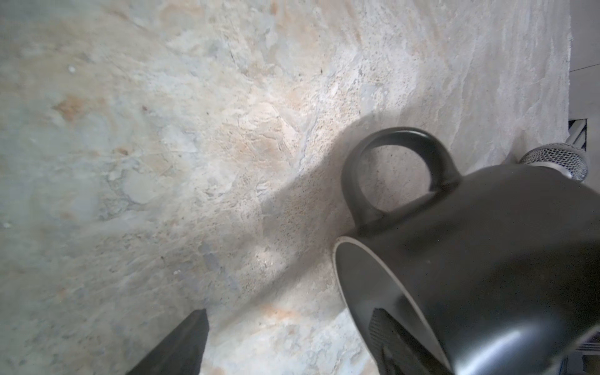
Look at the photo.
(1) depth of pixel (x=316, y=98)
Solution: Approximately 11.4 cm.
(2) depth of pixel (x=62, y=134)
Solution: Approximately 7.0 cm.
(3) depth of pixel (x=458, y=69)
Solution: Approximately 17.5 cm.
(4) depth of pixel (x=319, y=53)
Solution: Approximately 11.2 cm.
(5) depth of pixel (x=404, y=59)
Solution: Approximately 14.3 cm.
